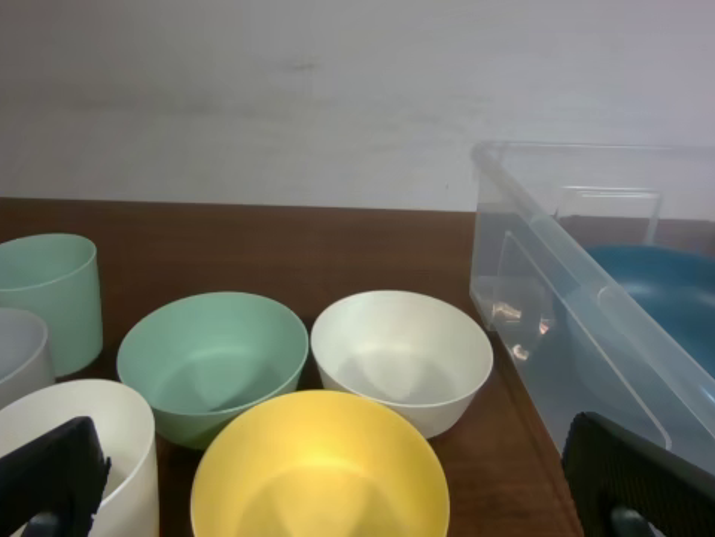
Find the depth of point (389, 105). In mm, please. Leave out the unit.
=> 566
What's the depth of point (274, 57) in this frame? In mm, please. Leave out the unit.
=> 534
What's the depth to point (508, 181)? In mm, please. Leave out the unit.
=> 341
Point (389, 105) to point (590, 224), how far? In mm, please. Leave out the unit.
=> 258
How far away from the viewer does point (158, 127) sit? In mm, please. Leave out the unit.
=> 567
